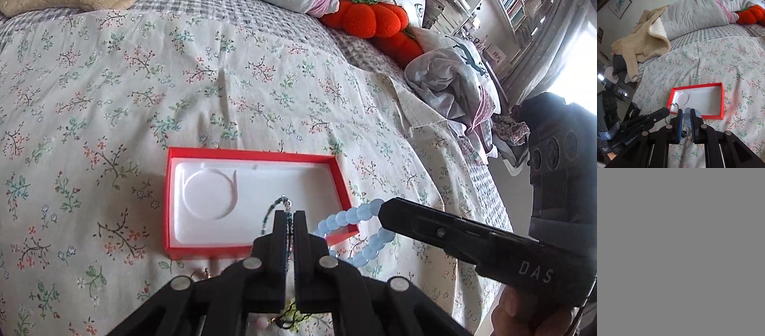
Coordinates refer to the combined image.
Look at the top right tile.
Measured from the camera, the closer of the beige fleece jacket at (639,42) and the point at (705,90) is the point at (705,90).
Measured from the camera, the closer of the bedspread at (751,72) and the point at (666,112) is the point at (666,112).
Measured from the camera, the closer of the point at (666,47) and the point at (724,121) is the point at (724,121).
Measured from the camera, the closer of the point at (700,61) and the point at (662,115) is the point at (662,115).
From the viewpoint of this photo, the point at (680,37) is 65 cm away.
